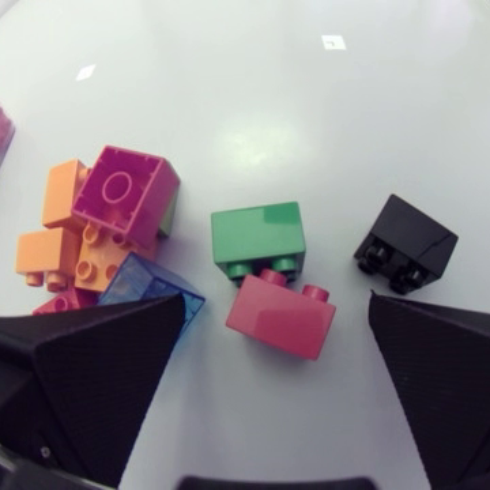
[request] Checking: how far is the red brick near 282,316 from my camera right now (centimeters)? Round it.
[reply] 9 cm
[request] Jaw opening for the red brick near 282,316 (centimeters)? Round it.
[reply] 2 cm
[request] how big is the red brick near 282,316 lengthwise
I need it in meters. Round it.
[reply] 0.03 m
